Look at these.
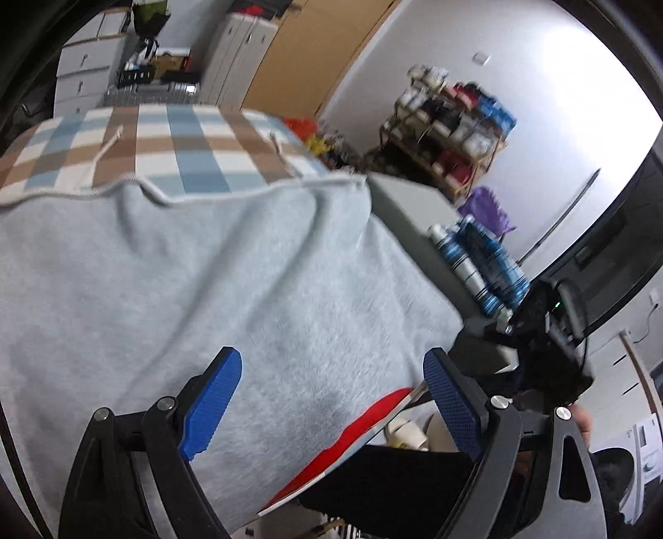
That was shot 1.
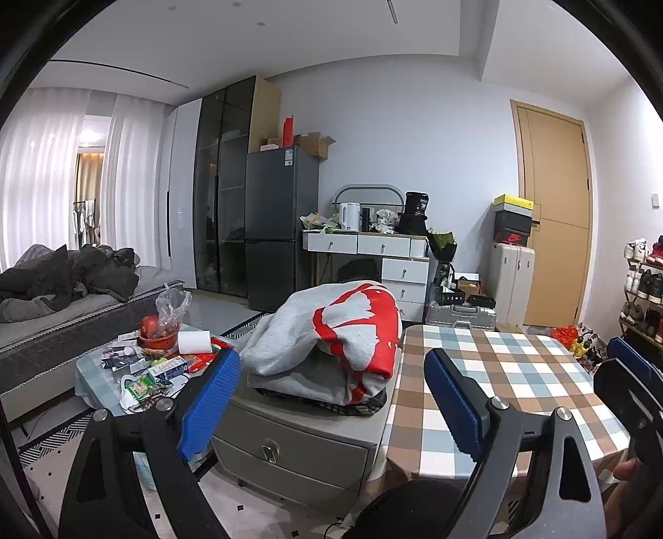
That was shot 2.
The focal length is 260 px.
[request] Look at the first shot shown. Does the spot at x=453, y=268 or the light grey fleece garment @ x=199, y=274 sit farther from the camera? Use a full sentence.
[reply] When the spot at x=453, y=268 and the light grey fleece garment @ x=199, y=274 are compared by camera distance, the farther is the spot at x=453, y=268.
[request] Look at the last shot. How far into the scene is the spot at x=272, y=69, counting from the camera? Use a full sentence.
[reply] The distance from the camera to the spot at x=272, y=69 is 193.7 centimeters.
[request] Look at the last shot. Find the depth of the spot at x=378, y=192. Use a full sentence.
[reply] From the lens, the spot at x=378, y=192 is about 208.5 centimeters away.
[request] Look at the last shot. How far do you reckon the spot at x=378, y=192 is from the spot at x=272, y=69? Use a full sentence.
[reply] The spot at x=272, y=69 lies at a distance from the spot at x=378, y=192 of about 178.4 centimeters.
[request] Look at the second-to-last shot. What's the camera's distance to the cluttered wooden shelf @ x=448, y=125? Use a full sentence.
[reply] Looking through the camera, the cluttered wooden shelf @ x=448, y=125 is about 111.4 centimeters away.
